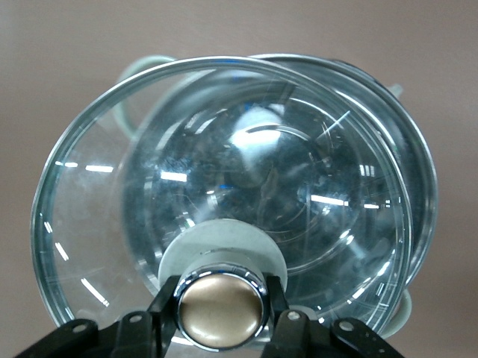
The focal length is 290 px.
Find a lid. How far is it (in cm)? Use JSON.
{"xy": [196, 141], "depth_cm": 21.5}
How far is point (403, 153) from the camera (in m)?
0.19
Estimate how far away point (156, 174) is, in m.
0.22
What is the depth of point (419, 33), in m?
0.31
